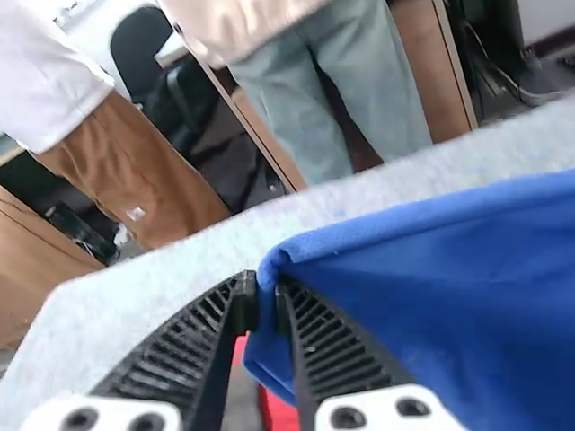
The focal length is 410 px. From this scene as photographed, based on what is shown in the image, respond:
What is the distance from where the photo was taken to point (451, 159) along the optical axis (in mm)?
328

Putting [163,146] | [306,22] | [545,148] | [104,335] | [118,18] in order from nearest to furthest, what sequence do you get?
[545,148] < [104,335] < [306,22] < [163,146] < [118,18]

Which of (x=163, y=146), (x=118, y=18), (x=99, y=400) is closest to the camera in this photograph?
(x=99, y=400)

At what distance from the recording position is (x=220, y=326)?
0.102m

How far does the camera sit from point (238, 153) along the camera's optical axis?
77.56 inches

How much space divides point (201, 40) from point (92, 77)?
0.412m

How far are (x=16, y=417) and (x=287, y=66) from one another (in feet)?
2.127

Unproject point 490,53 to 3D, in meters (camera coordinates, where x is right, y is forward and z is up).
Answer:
(0.737, 1.425, 0.550)

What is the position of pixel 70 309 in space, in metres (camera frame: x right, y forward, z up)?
(-0.235, 0.466, -0.111)

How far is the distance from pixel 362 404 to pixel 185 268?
0.354 m

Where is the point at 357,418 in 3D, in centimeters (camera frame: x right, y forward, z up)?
(1.4, 7.3, -3.7)

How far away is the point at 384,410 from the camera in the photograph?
0.072 metres

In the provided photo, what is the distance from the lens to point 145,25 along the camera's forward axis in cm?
163.7

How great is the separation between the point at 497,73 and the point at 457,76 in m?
0.581

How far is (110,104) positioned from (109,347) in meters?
0.838

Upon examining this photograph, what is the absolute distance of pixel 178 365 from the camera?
88 millimetres

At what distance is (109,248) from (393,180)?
5.935 feet

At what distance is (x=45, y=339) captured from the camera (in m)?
0.447

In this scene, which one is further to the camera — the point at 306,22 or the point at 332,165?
the point at 332,165

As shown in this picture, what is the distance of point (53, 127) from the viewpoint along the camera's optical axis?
990mm

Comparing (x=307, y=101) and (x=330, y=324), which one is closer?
(x=330, y=324)

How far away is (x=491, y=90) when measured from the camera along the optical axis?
1.393m
